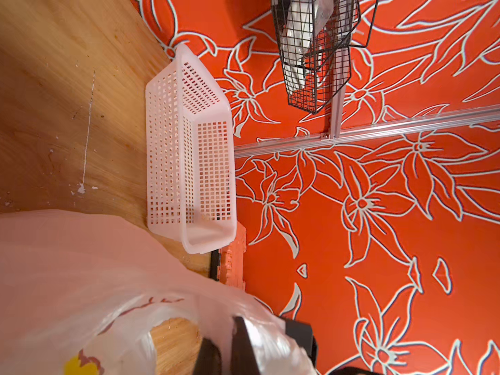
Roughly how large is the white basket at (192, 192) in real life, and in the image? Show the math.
True size ≈ 34.5 cm
Edge pixels: (189, 49), (192, 253)
Apparent size = √((192 − 189)² + (253 − 49)²) = 204 px
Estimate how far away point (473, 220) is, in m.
0.636
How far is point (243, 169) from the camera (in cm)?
95.4
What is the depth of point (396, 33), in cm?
49.4
